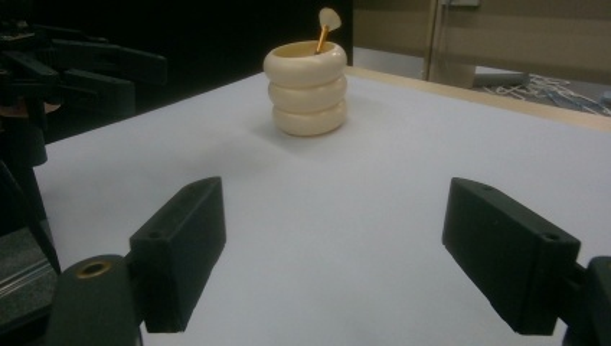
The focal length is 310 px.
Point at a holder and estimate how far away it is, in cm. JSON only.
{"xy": [306, 90], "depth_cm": 36.9}
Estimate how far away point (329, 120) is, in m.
0.395
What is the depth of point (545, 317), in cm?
7.0
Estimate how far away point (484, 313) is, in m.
0.196
